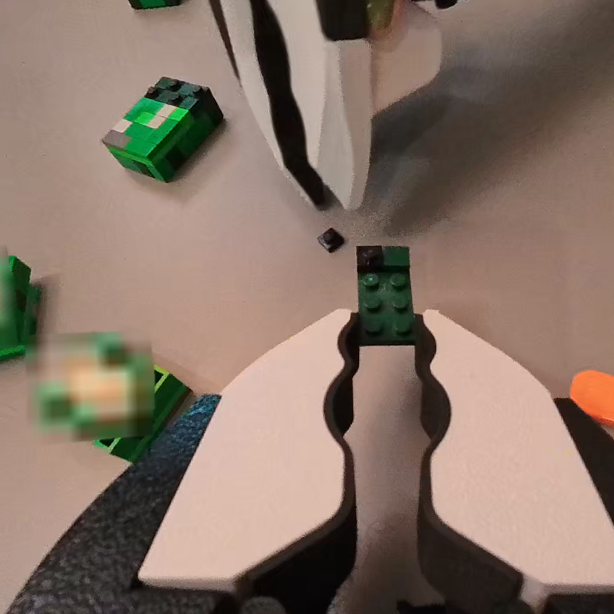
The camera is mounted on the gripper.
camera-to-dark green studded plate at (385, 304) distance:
0.137 metres
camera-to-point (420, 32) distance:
0.172 metres
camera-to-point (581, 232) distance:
0.173 metres
